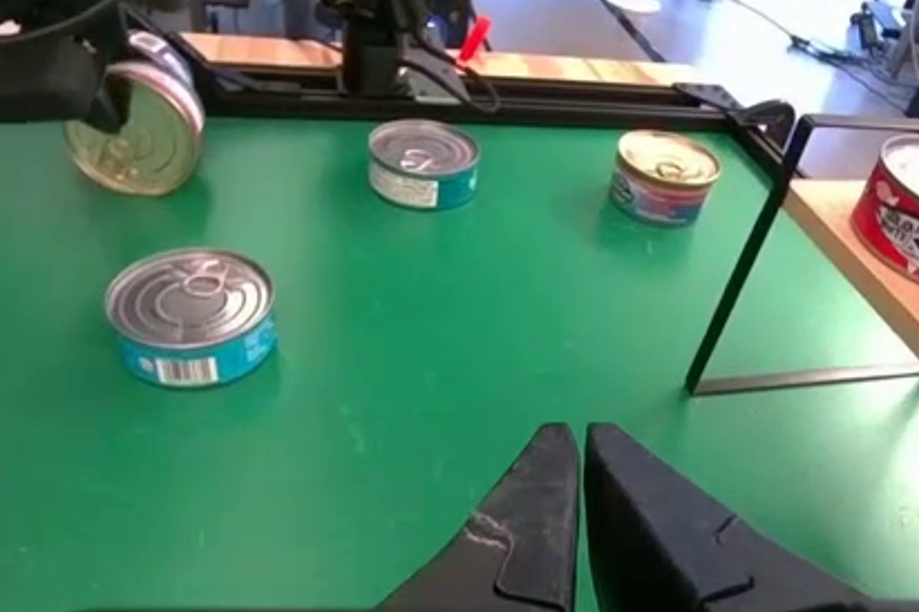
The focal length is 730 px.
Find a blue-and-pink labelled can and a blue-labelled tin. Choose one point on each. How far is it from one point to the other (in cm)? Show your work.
Blue-and-pink labelled can: at (669, 166), depth ≈ 57.8 cm
Blue-labelled tin: at (421, 150), depth ≈ 55.7 cm
Difference across the image ≈ 19.3 cm
Depth difference = 57.8 − 55.7 = 2.1 cm
Straight-line distance = √(difference across the image² + depth difference²) = √(19.3² + 2.1²) = 19.4 cm
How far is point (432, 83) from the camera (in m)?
0.670
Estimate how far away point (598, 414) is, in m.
0.421
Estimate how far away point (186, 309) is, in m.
0.384
